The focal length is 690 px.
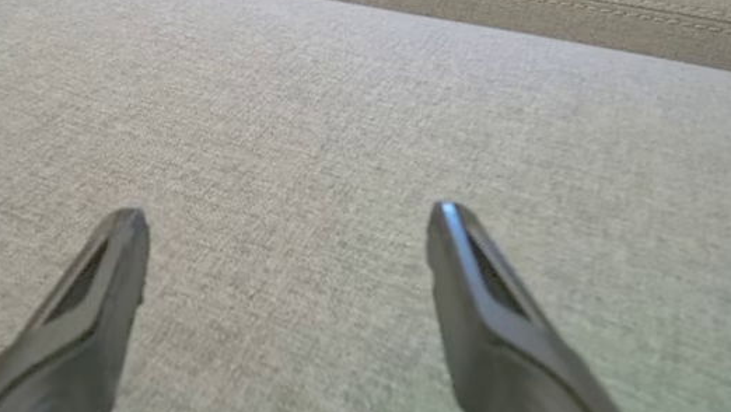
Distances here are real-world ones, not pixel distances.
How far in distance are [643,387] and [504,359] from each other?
0.168 feet

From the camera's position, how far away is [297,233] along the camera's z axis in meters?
0.143

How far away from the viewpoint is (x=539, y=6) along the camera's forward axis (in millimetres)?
392

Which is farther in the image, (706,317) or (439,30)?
(439,30)

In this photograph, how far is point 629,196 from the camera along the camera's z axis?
0.165 meters

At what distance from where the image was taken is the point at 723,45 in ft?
1.205

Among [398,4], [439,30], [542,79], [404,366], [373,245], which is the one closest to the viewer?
[404,366]

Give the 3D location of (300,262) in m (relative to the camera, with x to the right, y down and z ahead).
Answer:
(-0.013, 0.011, 0.137)

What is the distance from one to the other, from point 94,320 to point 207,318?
4.6 cm

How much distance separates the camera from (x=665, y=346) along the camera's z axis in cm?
12.9

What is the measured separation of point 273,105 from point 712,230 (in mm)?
108

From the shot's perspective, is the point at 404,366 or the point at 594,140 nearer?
the point at 404,366

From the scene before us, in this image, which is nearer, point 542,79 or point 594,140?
point 594,140

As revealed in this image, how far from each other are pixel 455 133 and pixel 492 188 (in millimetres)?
24

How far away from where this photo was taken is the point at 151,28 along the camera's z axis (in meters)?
0.229

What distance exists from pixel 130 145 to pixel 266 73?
0.054 meters

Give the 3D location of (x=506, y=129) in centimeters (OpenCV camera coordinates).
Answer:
(3.6, -2.0, 18.7)

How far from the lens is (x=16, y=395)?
68 mm

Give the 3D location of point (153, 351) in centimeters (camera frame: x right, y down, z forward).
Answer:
(-3.7, 2.5, 11.7)

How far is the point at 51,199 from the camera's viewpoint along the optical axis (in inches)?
5.74

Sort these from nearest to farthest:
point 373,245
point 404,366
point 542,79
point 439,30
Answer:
point 404,366, point 373,245, point 542,79, point 439,30

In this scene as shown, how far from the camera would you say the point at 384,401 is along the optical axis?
4.49 inches

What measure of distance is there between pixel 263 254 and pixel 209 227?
0.046ft
